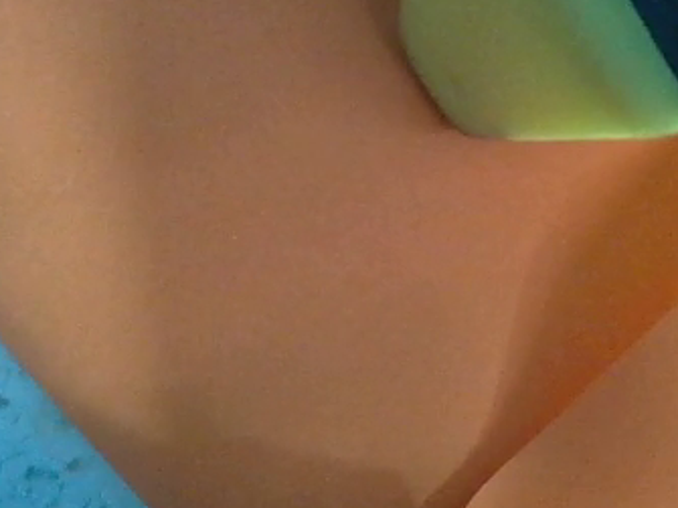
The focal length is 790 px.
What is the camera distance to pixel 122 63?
99 mm

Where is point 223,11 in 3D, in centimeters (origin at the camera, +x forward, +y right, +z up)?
(10.0, -1.3, 2.9)

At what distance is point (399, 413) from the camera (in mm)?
94

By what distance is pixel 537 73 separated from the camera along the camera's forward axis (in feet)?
0.233

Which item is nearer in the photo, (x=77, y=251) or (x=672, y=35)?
(x=672, y=35)

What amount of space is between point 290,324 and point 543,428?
3.4 centimetres

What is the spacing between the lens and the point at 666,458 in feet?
0.293

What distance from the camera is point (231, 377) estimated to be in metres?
0.095

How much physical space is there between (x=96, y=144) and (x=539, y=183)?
0.053 meters

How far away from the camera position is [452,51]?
8.4 cm

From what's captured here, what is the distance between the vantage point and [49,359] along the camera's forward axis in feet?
0.310

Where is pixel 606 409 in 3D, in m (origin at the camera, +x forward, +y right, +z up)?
(0.092, 0.033, -0.019)

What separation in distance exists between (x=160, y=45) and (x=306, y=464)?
53 mm

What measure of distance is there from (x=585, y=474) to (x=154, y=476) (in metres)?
0.051

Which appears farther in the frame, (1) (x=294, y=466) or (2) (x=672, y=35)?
(1) (x=294, y=466)

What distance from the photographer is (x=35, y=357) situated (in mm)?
95

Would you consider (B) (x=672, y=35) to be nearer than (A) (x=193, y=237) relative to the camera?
Yes

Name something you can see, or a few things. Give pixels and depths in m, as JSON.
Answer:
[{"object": "paper", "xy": [197, 247], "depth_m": 0.096}]
